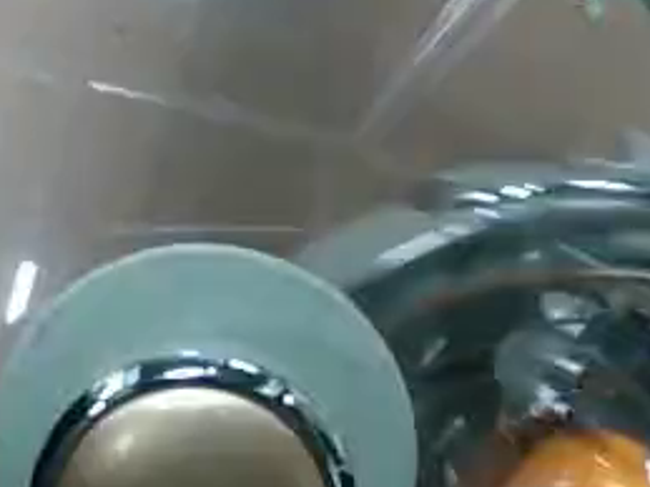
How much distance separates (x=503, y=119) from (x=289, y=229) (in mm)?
91

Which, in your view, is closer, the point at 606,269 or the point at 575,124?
the point at 606,269

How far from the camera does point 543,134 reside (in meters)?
0.37

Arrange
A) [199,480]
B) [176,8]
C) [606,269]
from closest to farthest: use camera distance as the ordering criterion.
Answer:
[199,480] → [606,269] → [176,8]

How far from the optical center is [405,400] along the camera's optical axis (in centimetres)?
15.5

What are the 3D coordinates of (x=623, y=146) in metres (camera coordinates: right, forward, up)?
(0.107, 0.359, 0.035)

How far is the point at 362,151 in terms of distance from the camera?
0.38 metres

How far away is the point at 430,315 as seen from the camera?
239 mm

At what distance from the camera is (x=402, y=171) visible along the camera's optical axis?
380 millimetres

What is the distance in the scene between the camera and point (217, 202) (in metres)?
0.38

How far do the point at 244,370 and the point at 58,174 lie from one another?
10.03 inches

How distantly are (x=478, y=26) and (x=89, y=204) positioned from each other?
162mm

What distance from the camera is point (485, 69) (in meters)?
0.37

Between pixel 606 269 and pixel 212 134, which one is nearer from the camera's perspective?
pixel 606 269

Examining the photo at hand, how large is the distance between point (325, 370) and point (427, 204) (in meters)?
0.09

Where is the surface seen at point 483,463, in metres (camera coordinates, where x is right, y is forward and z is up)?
(0.040, 0.253, -0.056)

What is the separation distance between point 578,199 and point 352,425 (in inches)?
3.96

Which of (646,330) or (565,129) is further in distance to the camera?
(565,129)

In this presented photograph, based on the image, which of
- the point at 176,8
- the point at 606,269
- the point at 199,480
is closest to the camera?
the point at 199,480

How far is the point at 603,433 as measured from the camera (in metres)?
0.24

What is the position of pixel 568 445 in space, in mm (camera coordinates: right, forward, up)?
(61, 249, -51)

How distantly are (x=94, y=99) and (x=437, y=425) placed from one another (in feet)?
0.64

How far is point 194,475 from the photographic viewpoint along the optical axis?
0.428 ft
